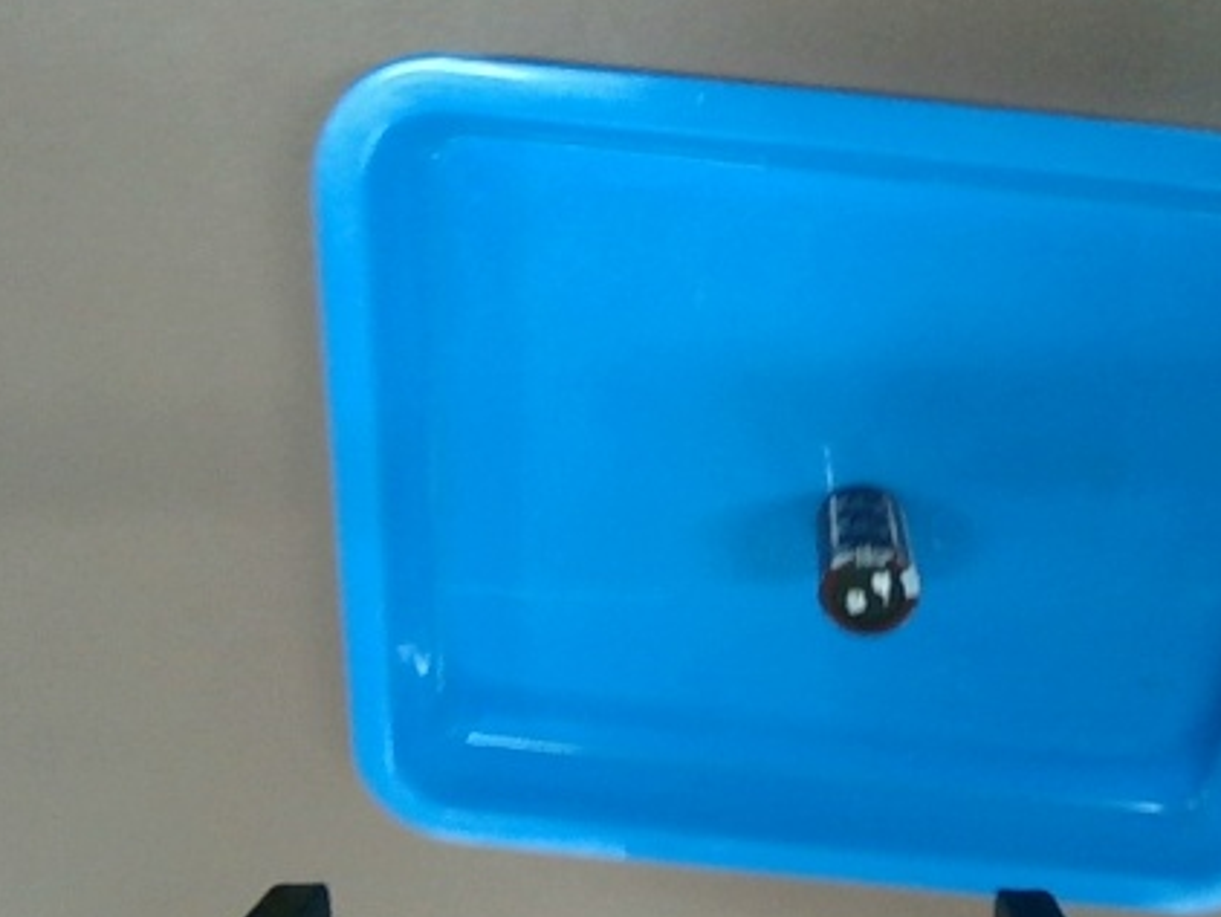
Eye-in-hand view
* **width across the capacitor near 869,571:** 0.03 metres
